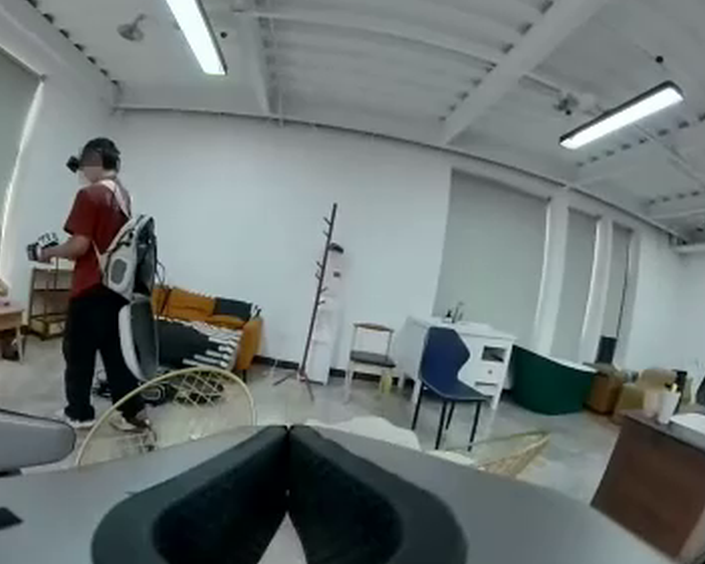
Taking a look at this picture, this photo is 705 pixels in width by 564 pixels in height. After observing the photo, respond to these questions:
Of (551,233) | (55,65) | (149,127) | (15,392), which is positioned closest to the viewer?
(15,392)

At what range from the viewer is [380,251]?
3305mm

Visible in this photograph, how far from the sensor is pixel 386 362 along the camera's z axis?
2671 millimetres

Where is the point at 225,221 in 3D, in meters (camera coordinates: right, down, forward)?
(-1.369, -0.669, 3.082)

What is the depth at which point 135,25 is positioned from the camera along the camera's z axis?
1.34 meters

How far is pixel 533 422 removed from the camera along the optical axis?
109.64 inches

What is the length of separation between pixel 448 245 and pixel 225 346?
2.63 m

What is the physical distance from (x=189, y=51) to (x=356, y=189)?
218.9 centimetres

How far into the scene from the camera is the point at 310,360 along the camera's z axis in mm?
2966

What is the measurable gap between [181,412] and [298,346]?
5.215ft

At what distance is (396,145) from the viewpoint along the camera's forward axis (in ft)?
10.95

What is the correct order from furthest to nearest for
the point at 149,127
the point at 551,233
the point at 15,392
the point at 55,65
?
the point at 551,233, the point at 149,127, the point at 55,65, the point at 15,392

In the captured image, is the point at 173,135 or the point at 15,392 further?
the point at 173,135

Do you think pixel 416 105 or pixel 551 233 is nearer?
pixel 416 105

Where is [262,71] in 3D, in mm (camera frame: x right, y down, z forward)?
(-734, -1895, 2292)

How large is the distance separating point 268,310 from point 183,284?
1005 mm

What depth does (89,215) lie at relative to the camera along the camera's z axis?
1.03m

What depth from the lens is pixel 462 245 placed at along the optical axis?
11.647 feet

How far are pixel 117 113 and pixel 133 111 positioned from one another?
0.25 metres

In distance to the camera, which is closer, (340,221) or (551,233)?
(340,221)

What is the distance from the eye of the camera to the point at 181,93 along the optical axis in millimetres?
2789

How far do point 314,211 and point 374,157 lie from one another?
36.39 inches

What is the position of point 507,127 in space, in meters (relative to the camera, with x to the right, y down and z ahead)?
(1.683, -1.593, 2.947)
